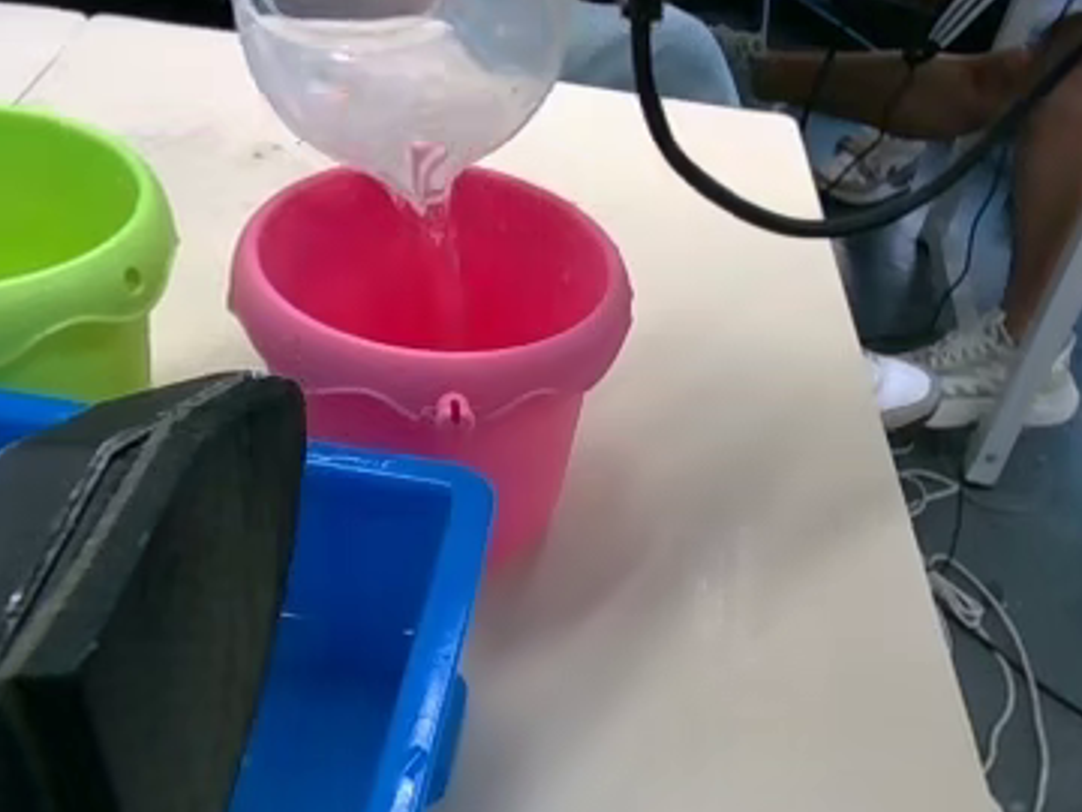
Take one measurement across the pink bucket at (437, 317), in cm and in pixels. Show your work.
True span ≈ 10.2 cm
Opposite edges: (270, 202), (579, 415)
Span in the image = √((579 - 270)² + (415 - 202)²) = 375 px
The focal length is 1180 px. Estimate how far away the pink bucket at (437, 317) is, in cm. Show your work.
Depth = focal length × true span / span in the image = 1180 × 10.2 / 375 = 32.1 cm
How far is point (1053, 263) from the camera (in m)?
1.30
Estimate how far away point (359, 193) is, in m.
0.34
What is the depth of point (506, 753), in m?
0.31
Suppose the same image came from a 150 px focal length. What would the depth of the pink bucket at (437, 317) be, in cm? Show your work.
Depth = focal length × true span / span in the image = 150 × 10.2 / 375 = 4.1 cm
